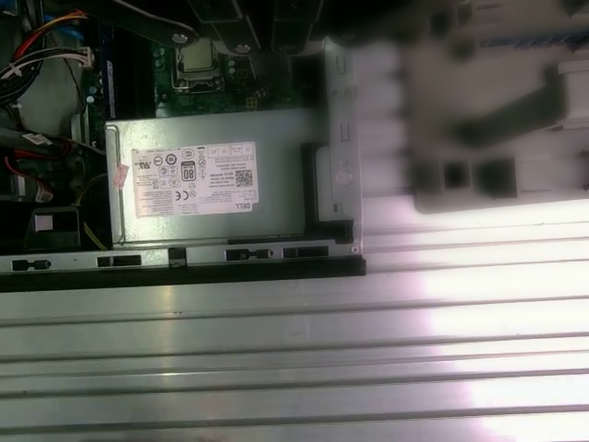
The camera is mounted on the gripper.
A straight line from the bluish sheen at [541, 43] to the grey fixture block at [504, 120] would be 0.109 m long.
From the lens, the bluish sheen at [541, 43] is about 0.350 m away.
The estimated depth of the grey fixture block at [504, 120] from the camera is 0.313 m.
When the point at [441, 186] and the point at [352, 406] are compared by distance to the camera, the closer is the point at [441, 186].
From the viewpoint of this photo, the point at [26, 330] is 0.388 m away.
